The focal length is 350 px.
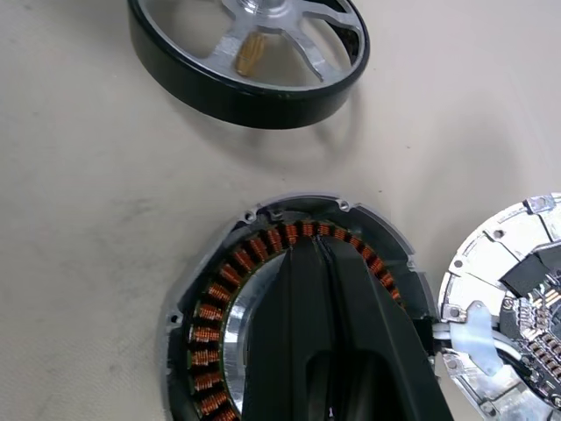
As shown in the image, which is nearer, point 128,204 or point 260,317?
point 260,317

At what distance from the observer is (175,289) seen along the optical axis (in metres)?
0.115

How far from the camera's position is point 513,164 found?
0.203 metres

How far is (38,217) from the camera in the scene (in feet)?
0.346

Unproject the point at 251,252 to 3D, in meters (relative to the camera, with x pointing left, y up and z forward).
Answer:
(0.007, -0.013, 0.104)

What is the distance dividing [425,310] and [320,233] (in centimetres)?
4.9

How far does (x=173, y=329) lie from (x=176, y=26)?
11.0 cm

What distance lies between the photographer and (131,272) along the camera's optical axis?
4.36 inches

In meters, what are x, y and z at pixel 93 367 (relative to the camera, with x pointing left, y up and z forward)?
(0.055, -0.049, 0.103)

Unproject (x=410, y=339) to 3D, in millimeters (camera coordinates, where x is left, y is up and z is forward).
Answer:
(-25, -23, 61)

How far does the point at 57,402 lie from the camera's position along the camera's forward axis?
0.099 meters

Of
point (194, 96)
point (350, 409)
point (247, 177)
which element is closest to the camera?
point (350, 409)

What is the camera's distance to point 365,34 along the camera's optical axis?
12.4cm

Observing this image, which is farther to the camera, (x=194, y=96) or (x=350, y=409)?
(x=194, y=96)

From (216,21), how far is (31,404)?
144 mm

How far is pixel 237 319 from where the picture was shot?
0.321ft

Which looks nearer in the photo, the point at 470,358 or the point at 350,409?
the point at 350,409

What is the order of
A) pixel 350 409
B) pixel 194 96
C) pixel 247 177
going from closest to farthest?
1. pixel 350 409
2. pixel 194 96
3. pixel 247 177

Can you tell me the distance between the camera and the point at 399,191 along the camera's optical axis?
0.161 meters

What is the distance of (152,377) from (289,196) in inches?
2.87

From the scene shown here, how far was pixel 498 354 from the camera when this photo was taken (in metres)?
0.115

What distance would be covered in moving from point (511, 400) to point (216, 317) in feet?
0.339

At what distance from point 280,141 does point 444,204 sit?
0.305 ft
